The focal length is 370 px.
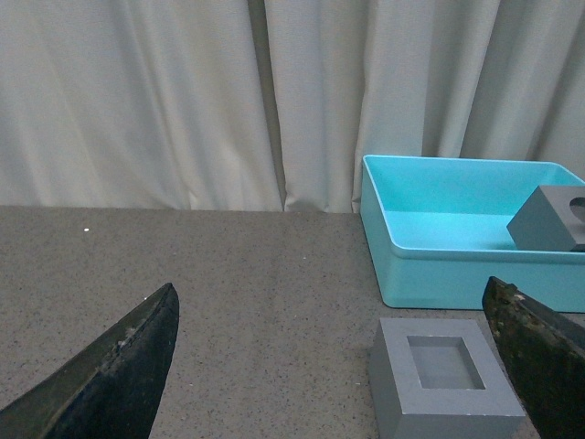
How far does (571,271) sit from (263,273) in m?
0.365

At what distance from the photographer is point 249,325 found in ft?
1.392

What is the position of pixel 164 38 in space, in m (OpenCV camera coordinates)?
(-0.170, -0.247, 0.481)

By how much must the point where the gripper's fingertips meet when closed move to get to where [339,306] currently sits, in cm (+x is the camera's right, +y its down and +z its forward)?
(4.8, 8.2, 34.9)

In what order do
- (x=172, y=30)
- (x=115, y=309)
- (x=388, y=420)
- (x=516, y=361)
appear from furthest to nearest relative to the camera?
(x=172, y=30)
(x=115, y=309)
(x=388, y=420)
(x=516, y=361)

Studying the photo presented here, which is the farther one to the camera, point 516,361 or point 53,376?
point 516,361

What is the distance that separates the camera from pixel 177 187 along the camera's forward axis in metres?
0.610

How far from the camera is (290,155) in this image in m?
0.553

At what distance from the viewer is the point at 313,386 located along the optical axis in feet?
1.187

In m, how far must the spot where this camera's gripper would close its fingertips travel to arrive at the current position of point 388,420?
0.247

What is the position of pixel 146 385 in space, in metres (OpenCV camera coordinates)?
(-0.032, 0.036, 0.080)

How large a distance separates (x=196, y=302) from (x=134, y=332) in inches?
15.41

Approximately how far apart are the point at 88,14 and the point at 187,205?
300mm

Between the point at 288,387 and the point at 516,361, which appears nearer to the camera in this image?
the point at 516,361

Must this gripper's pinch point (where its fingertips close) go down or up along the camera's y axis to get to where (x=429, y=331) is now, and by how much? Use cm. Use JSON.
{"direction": "down", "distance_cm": 7.5}

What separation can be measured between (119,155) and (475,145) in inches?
22.72

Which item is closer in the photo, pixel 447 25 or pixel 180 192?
pixel 447 25

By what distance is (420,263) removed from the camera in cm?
39.6

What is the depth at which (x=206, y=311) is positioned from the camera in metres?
0.440

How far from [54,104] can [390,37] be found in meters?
0.487

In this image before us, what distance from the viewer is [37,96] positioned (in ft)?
1.721

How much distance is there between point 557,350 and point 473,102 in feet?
1.910

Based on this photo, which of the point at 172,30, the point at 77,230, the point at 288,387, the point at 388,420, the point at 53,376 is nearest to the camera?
the point at 53,376

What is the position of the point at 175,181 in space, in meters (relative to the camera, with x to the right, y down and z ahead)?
(-0.193, -0.072, 0.605)

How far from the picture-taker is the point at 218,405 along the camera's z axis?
343 millimetres

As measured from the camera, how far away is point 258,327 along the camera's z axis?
1.381ft

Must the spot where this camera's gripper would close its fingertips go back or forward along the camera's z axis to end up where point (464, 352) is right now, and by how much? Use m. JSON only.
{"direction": "forward", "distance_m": 0.211}
